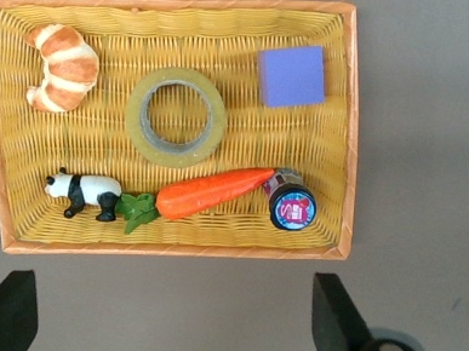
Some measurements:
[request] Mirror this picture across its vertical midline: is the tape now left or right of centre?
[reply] right
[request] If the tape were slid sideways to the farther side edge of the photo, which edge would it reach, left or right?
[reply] right
